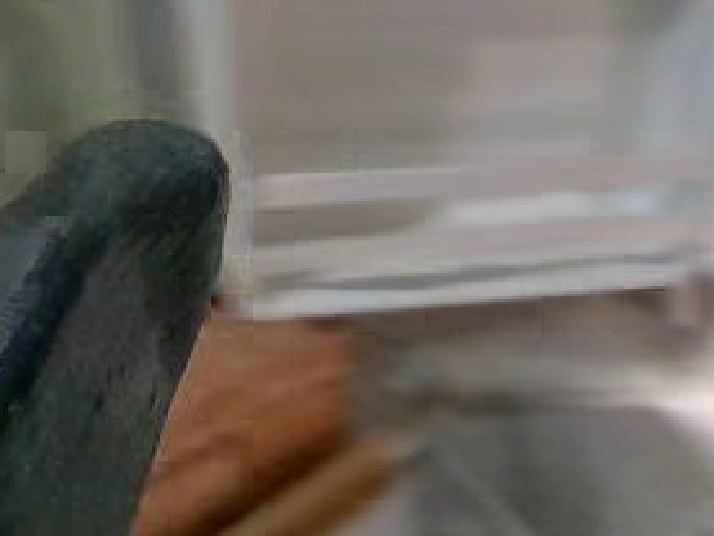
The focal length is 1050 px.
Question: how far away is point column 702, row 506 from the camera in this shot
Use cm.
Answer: Its depth is about 95.1 centimetres.

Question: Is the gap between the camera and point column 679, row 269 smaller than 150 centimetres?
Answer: Yep

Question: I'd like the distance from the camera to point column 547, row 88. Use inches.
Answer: I'd estimate 29.7 inches.

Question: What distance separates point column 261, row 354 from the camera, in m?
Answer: 0.841 metres or so.

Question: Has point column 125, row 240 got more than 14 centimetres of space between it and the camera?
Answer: Nope

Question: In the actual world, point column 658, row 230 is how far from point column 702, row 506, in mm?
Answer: Just about 313 millimetres.

